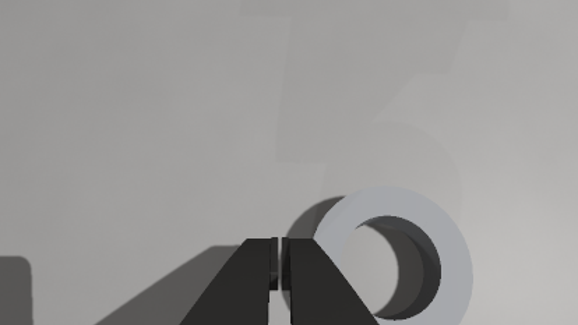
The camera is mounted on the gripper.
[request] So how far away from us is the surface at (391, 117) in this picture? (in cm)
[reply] 17.7 cm.
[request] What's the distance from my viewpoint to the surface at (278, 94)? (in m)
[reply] Somewhere near 0.179 m.
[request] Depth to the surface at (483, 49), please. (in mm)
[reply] I'd say 185 mm.
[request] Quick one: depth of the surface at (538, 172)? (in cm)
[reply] About 17.1 cm from the camera.
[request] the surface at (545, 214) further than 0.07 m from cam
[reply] yes
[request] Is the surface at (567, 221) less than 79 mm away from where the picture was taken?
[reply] no
